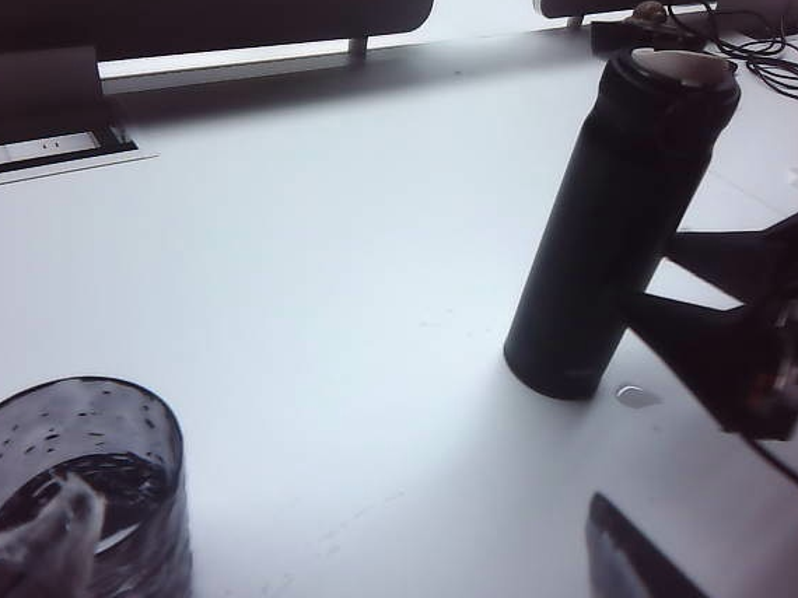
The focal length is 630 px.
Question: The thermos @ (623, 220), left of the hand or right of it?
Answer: Right

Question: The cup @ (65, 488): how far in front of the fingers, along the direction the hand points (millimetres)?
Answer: Approx. 115 mm

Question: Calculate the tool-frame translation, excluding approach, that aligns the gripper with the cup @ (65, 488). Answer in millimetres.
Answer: Left: 125 mm, down: 125 mm

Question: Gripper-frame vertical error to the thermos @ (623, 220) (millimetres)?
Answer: Down: 59 mm

